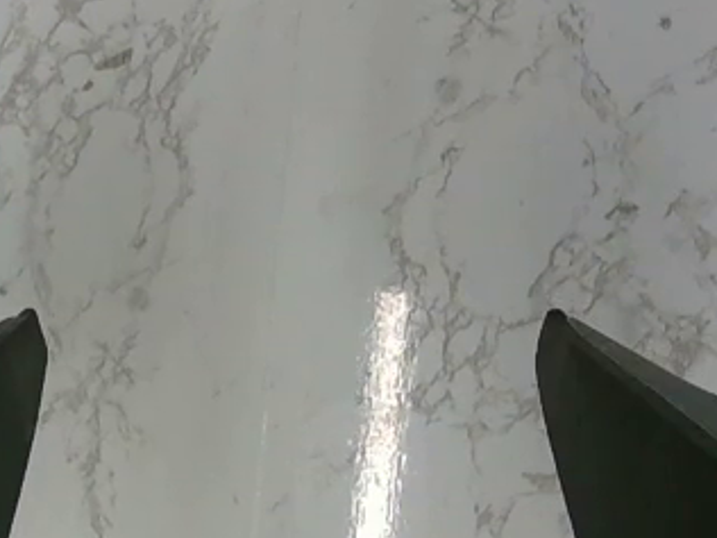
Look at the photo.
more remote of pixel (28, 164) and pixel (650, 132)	Pixel (28, 164).
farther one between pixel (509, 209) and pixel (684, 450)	Pixel (509, 209).
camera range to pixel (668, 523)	10 cm.
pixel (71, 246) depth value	48 cm.
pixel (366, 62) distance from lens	43 cm.
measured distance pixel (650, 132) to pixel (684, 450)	30 cm.
